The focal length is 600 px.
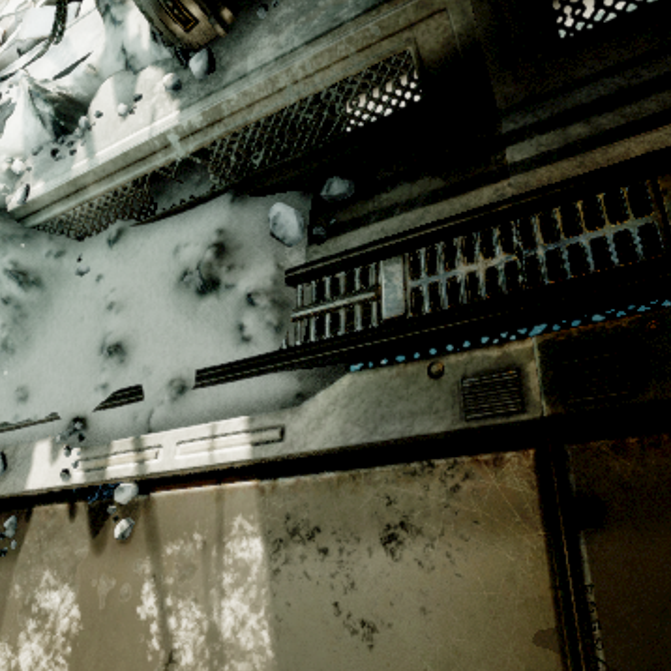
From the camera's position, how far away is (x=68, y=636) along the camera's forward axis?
2845mm

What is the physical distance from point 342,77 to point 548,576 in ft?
7.94

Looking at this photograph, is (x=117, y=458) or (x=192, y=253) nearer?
(x=117, y=458)

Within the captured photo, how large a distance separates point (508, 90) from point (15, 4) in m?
5.39

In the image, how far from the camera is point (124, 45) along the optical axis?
3.98 metres

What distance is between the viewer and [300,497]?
8.41 ft

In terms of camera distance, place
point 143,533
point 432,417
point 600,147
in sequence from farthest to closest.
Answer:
point 143,533 > point 600,147 > point 432,417

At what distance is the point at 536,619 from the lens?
6.48 feet

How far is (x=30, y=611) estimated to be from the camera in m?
3.03

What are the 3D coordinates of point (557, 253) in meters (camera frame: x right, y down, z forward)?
(0.87, -0.32, 2.50)

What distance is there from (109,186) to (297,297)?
62.8 inches

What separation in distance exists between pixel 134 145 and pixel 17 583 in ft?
8.62

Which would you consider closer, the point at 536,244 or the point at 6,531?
the point at 536,244

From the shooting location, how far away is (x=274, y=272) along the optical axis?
10.2 feet

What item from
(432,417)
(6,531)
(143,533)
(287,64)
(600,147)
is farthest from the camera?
(6,531)

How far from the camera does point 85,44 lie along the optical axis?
14.7ft

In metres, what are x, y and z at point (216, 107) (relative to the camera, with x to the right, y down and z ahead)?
(-0.67, -1.24, 3.32)

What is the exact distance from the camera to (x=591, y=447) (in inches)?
83.7

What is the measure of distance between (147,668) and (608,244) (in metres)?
2.63

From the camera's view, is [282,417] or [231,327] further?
[231,327]

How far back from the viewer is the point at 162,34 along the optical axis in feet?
11.8

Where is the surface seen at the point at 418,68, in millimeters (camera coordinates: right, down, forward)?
(377, -1247, 2943)

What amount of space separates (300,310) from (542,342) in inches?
45.8
